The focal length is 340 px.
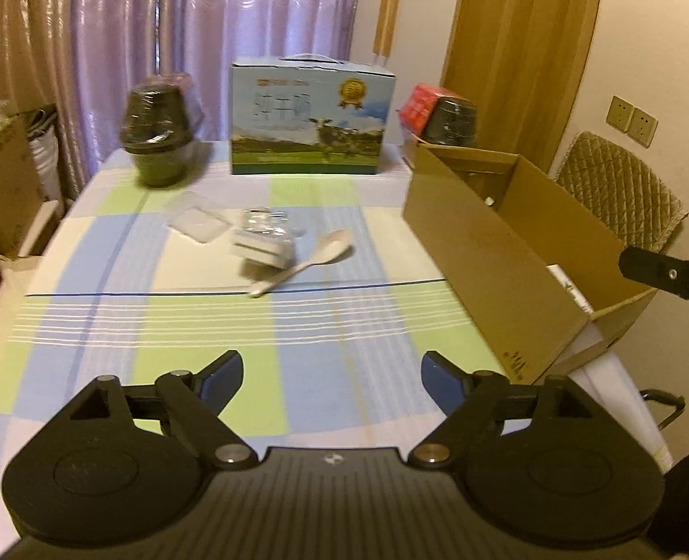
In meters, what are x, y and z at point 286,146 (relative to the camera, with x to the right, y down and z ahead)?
(-0.098, -0.229, 0.545)

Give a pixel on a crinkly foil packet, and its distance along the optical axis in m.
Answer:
(267,239), 0.358 m

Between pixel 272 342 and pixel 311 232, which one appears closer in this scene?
pixel 272 342

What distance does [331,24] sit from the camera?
43.74 inches

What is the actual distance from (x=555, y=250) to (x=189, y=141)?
2.021 ft

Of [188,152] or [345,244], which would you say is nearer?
[345,244]

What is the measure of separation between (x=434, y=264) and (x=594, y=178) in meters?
0.68

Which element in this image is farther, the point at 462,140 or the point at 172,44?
the point at 172,44

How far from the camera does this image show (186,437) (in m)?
0.07

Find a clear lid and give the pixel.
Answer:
[199, 221]

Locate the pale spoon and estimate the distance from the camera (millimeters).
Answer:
[312, 260], 425 millimeters

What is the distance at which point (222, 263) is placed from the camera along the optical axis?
0.40m

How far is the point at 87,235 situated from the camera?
0.39m

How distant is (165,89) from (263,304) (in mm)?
366

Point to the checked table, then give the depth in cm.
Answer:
(112, 267), 36.4 cm

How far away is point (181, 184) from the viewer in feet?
1.70

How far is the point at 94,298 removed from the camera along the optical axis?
32.4cm

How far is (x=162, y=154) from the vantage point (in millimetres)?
450

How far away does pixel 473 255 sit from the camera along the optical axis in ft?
1.23

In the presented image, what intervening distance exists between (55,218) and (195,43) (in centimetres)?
90.5

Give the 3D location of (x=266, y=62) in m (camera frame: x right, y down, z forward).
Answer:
(-0.125, -0.351, 0.458)
